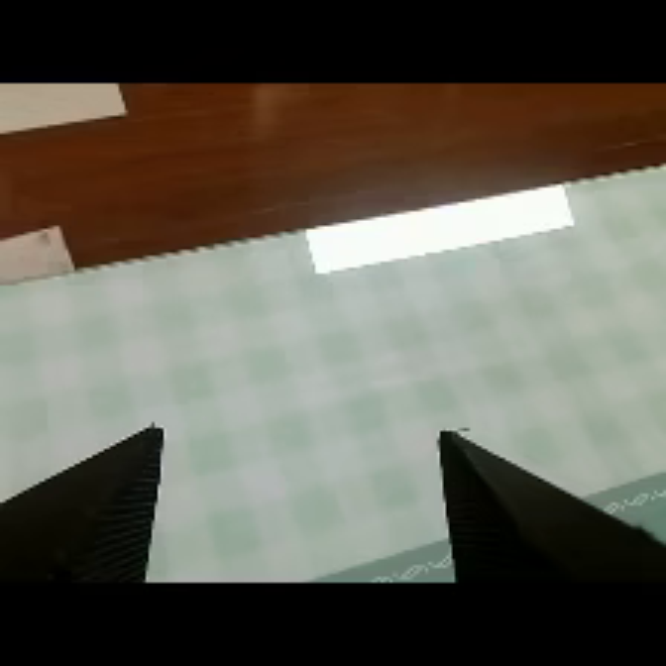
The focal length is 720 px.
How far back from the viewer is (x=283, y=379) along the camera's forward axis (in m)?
0.707

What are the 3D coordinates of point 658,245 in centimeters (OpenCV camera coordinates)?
(41.9, -12.0, 85.9)

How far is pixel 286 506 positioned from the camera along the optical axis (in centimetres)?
64.6

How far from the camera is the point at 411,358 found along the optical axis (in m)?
0.738

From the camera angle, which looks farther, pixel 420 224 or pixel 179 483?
pixel 420 224

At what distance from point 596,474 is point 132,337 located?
1.561 feet

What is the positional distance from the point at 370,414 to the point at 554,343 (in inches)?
8.91

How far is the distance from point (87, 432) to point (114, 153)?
385 mm

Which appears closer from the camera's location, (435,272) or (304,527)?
(304,527)

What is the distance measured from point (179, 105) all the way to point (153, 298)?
0.323 meters

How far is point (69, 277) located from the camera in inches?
28.91

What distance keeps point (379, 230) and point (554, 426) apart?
28.8 centimetres

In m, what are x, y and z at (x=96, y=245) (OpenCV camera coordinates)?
(-0.241, -0.112, 0.806)

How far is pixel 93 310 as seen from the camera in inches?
28.27

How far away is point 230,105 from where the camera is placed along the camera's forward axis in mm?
944

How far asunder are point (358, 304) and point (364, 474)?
188 mm

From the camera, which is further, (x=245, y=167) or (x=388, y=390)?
(x=245, y=167)

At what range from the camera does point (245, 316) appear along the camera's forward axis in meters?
0.737

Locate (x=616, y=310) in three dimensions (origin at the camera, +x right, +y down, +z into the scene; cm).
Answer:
(34.4, -3.8, 80.1)

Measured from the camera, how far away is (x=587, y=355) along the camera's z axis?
30.17 inches

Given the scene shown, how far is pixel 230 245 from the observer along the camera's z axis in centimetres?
78.1
